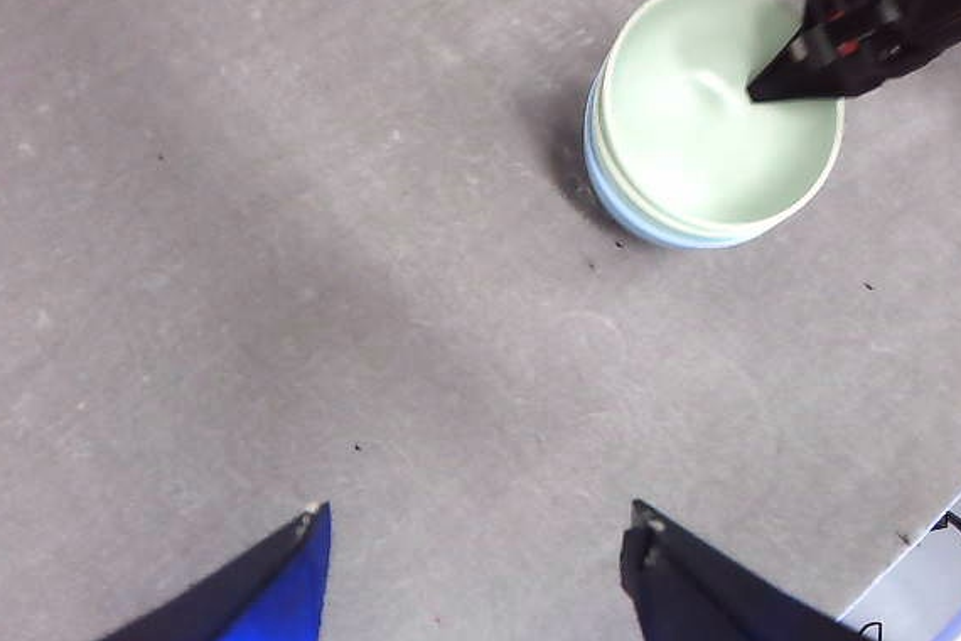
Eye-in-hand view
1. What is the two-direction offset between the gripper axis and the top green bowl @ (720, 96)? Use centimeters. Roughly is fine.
14 to the right, 7 up
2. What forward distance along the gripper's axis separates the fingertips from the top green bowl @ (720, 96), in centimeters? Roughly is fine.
38
